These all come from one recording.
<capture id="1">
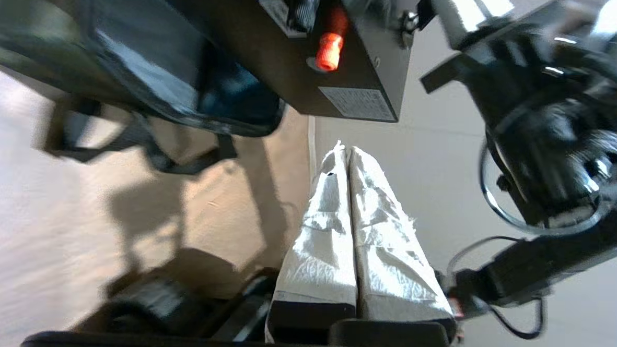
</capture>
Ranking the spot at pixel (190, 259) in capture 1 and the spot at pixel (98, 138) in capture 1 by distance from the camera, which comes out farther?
the spot at pixel (190, 259) in capture 1
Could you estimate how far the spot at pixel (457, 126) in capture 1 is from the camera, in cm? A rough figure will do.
approximately 87 cm
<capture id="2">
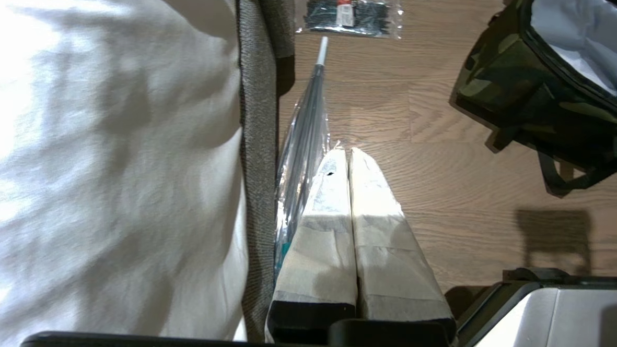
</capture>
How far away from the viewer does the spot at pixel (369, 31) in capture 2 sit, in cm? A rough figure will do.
approximately 66 cm
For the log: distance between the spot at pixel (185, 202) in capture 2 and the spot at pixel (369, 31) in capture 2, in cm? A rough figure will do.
approximately 57 cm
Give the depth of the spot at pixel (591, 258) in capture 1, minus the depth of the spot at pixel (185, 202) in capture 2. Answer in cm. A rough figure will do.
24 cm
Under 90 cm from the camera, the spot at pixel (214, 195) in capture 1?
yes
